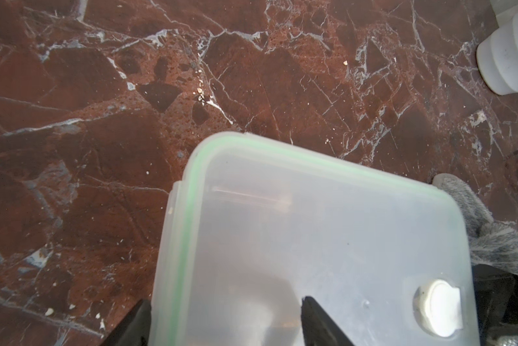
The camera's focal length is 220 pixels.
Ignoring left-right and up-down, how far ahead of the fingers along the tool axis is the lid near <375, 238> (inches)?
Around 1.8 in to go.
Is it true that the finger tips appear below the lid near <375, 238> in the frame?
Yes.
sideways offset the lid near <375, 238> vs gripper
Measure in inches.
Roughly 3.6 in right for the lid near <375, 238>.
